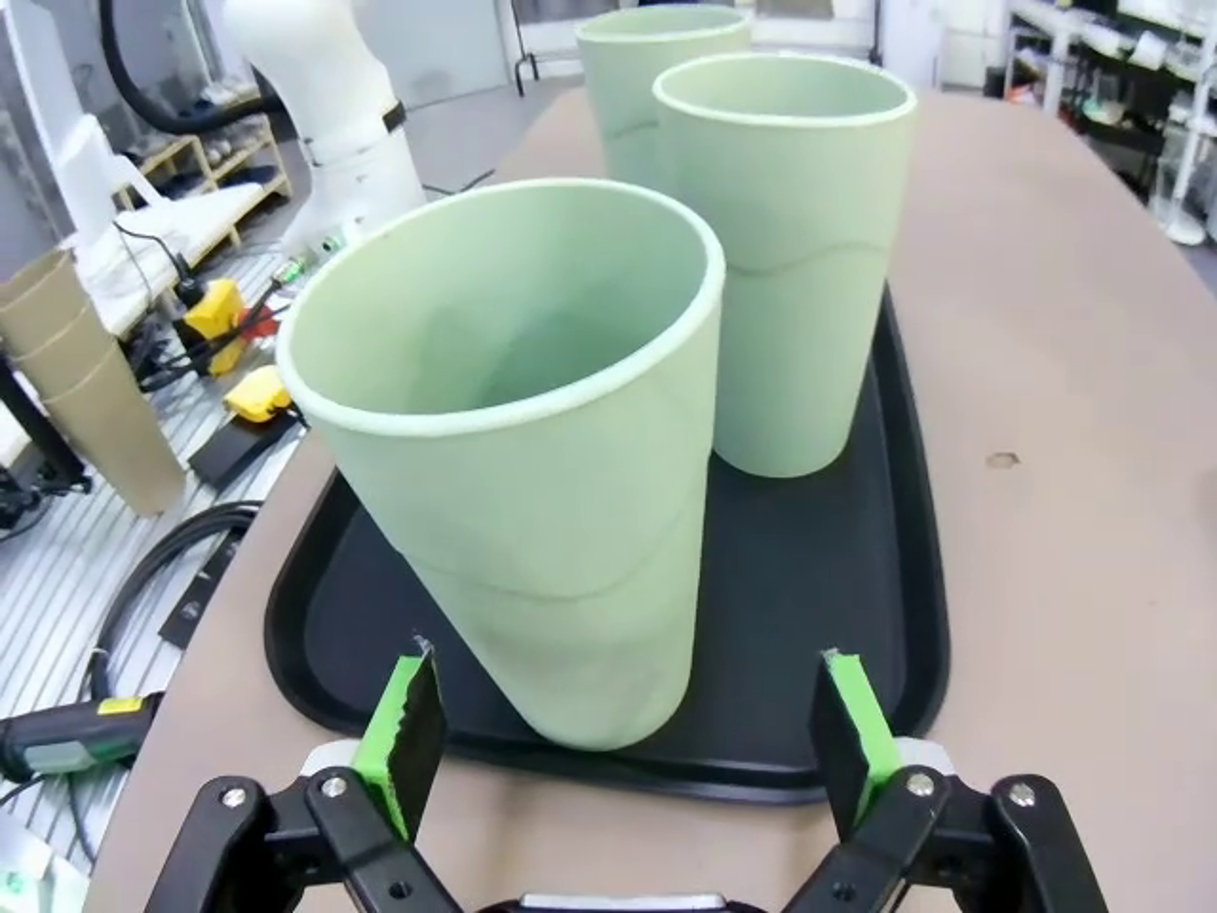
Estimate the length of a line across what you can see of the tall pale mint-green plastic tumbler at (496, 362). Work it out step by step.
Real span: about 11.5 cm
Edge pixels: (475, 654), (510, 184)
Span in pixels = sqrt((510 - 475)^2 + (654 - 184)^2) = 471 px
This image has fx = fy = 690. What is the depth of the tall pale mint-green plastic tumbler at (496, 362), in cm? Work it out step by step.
Depth = focal length * real span / span in pixels = 690 * 11.5 / 471 = 16.8 cm
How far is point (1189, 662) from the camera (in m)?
0.20
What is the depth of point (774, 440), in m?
0.27
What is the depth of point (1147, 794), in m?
0.17
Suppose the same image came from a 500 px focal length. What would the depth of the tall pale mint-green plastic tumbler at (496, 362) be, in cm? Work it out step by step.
Depth = focal length * real span / span in pixels = 500 * 11.5 / 471 = 12.2 cm
